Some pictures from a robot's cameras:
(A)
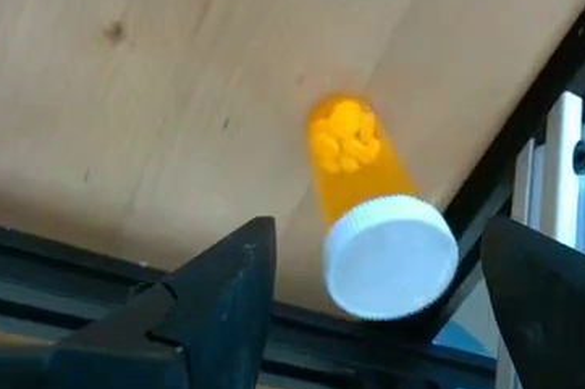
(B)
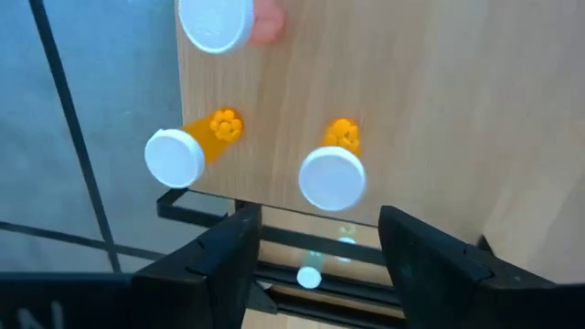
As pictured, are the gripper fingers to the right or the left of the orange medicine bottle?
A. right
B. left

A

